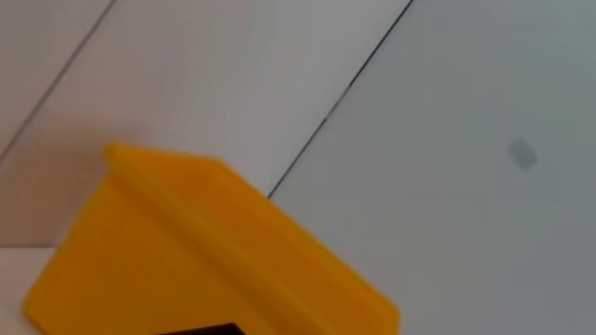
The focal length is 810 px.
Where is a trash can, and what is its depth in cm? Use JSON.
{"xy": [205, 271], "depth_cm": 46.4}
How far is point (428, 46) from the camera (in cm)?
86.5
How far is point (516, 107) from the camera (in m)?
0.838
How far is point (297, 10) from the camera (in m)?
0.681
